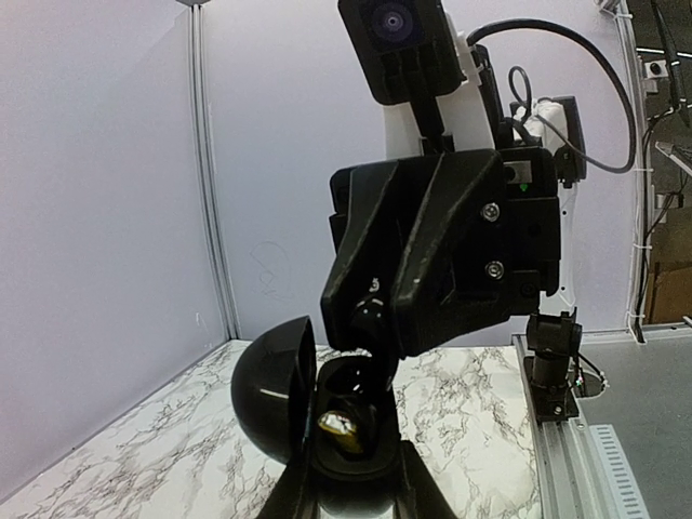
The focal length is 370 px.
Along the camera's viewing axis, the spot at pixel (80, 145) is 53.7 cm out.
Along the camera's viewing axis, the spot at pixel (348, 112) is 75.1 cm out.
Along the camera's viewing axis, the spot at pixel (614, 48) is 52.9 cm out.
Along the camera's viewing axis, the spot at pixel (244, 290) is 94.7 cm out.
